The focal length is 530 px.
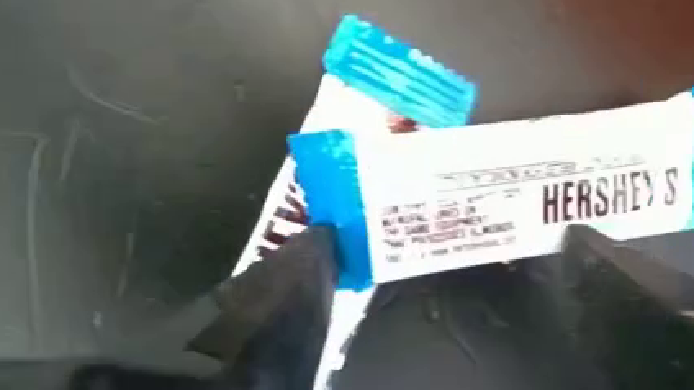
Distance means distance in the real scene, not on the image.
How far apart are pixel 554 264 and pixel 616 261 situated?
35 millimetres

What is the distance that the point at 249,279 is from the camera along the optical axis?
0.259 feet

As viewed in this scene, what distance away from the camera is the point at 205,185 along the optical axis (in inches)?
4.29

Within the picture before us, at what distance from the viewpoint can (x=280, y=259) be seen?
86mm

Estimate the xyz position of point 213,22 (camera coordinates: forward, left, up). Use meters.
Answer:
(0.105, 0.026, 0.034)

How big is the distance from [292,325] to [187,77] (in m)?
0.055

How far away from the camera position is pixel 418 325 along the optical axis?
0.117m

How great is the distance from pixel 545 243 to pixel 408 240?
2.7 centimetres

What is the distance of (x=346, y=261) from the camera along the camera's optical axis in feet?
0.326

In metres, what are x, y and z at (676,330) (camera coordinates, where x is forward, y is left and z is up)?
(0.067, -0.044, -0.018)

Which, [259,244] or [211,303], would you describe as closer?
[211,303]

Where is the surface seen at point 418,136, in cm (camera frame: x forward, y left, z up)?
(9.4, -1.3, 1.0)

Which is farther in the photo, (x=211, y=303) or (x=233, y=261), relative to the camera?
(x=233, y=261)

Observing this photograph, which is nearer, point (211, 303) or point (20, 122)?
point (211, 303)

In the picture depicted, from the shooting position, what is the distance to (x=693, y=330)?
64mm

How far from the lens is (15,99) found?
0.104 meters

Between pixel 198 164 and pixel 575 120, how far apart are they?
74 millimetres

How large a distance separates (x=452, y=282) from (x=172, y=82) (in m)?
0.071

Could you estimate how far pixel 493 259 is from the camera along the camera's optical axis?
10.0 cm

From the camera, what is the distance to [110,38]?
104 millimetres

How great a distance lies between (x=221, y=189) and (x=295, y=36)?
3.4 centimetres
